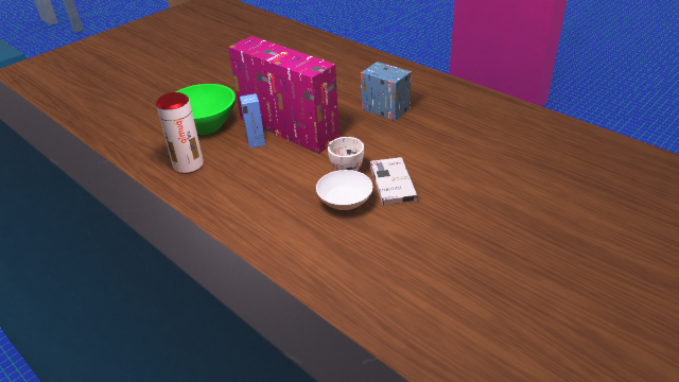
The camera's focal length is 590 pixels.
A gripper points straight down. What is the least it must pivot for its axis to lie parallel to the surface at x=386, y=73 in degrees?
89 degrees
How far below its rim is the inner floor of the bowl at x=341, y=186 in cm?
2cm
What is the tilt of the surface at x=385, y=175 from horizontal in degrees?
0 degrees
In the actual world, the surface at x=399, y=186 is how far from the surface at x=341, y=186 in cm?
10cm
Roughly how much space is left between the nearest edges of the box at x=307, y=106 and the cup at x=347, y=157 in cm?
4cm
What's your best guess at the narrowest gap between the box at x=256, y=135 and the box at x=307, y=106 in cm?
2cm
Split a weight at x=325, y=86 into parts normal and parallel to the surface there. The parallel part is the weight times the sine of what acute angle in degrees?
90 degrees
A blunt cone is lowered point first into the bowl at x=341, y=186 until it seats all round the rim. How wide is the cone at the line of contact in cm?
9cm
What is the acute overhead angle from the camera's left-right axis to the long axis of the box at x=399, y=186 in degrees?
82 degrees
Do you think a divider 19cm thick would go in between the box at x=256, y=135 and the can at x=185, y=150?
no
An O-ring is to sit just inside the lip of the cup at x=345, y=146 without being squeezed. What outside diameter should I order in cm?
5cm
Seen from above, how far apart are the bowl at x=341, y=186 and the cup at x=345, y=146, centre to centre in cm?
8cm
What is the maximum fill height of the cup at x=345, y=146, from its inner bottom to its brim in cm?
4cm
